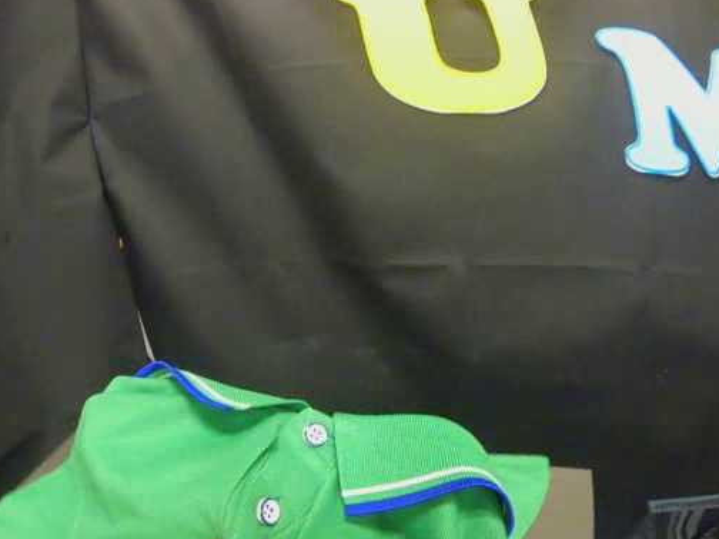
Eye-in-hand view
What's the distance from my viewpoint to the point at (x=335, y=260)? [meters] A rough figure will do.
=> approximately 0.77 m
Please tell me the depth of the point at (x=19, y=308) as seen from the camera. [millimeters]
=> approximately 535 mm
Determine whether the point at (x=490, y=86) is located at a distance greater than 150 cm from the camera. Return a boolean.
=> false
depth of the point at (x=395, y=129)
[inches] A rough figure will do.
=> approximately 28 in
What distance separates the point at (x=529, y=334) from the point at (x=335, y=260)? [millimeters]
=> approximately 362 mm
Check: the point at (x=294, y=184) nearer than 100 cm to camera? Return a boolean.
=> true
